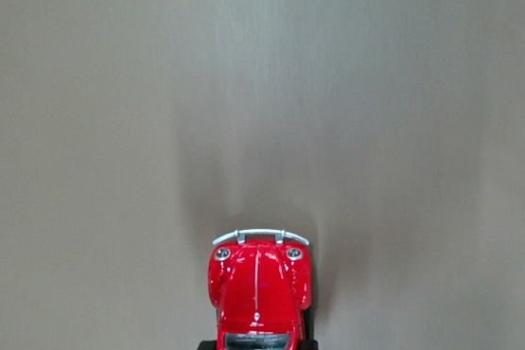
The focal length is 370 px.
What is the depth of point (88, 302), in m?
0.181
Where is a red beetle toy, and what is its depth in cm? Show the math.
Location: (258, 274)
Edges: (218, 337), (304, 337)
Size in the image = 304 − 218 = 86 px
Physical size ≈ 3.4 cm
Depth = focal length × physical size / size in the image = 370 × 3.4 / 86 = 14.6 cm
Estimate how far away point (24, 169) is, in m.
0.174
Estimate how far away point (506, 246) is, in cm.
15.8
